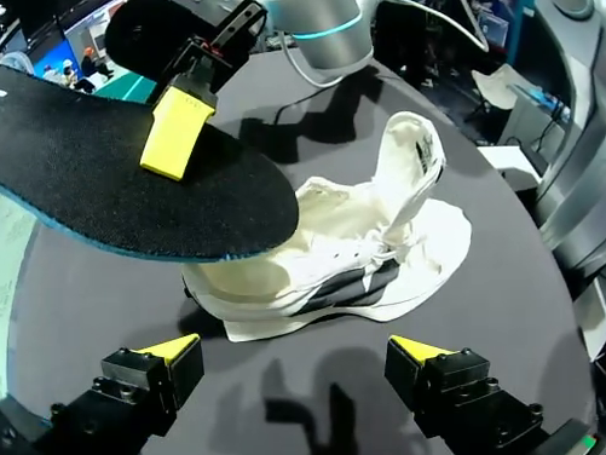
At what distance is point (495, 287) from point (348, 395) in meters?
0.217

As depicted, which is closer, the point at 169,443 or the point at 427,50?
the point at 169,443

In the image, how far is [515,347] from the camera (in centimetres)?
19.6

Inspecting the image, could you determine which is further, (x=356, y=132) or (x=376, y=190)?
(x=356, y=132)

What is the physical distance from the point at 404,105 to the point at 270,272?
1.590 feet

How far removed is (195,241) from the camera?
96 millimetres

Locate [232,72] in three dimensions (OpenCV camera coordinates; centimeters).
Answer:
(-5.1, -11.4, 15.7)

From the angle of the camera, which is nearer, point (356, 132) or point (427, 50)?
point (356, 132)

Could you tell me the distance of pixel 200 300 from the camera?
0.183 m

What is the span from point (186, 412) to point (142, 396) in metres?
0.212

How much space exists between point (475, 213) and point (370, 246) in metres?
0.240

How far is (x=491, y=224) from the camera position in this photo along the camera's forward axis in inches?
11.64

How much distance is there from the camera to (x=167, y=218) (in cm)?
9.1

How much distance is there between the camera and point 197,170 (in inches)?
4.68

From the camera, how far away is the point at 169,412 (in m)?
0.059

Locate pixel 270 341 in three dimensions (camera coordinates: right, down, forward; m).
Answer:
(-0.033, 0.113, 0.234)

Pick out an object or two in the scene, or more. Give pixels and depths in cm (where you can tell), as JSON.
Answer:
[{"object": "shoe", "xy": [339, 263], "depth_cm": 17.0}, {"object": "insole", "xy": [85, 177]}]

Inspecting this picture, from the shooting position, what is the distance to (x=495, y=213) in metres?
0.306
